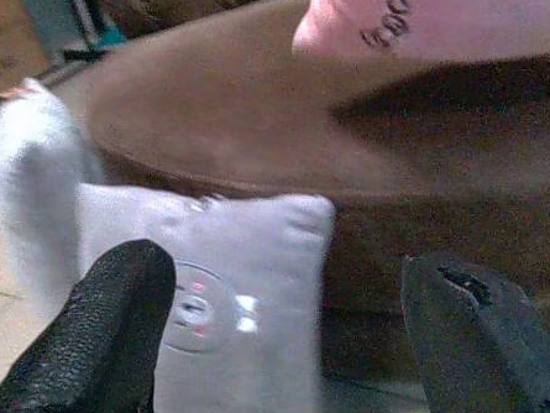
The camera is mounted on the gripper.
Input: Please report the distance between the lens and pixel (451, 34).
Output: approx. 31.9 cm
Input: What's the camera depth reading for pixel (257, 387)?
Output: approx. 37.5 cm
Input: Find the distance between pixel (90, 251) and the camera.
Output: approx. 45.0 cm
